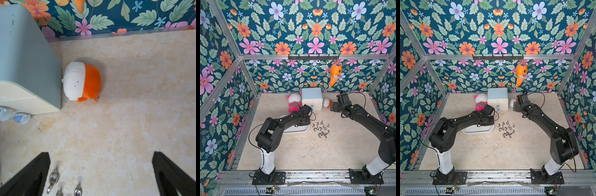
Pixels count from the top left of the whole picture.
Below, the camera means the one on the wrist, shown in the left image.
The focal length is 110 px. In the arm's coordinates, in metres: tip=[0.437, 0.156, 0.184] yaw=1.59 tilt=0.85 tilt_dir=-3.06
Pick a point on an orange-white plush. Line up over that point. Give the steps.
Orange-white plush: pixel (81, 81)
Spot straight below the gripper: (101, 149)
Offset right in the image ≈ -0.040 m
Offset up in the image ≈ 0.132 m
Image right, in the arm's axes = (cos(yaw), sin(yaw)) = (cos(1.59), sin(1.59)) = (-0.019, 1.000)
Image up, in the arm's axes = (-sin(yaw), cos(yaw)) = (-1.000, -0.019)
Move = offset right × image right + offset up × image up = -0.040 × (-0.019, 1.000) + 0.132 × (-1.000, -0.019) = (-0.131, -0.043) m
New position = tip + move = (0.437, 0.156) + (-0.131, -0.043) = (0.306, 0.113) m
Distance to move = √((-0.131)² + (-0.043)²) = 0.138 m
Lined up before moving (within 0.02 m)? 0.138 ≥ 0.02, so no
